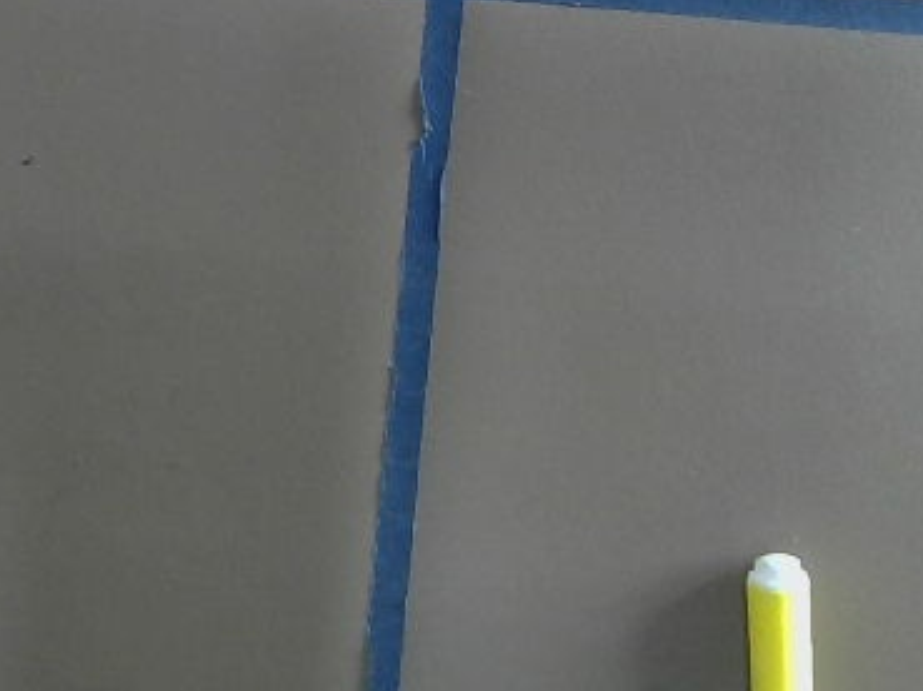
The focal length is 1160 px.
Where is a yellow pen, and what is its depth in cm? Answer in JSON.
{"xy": [779, 584], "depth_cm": 29.8}
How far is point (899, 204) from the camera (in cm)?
31.1
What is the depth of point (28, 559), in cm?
31.5
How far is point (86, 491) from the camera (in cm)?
31.5
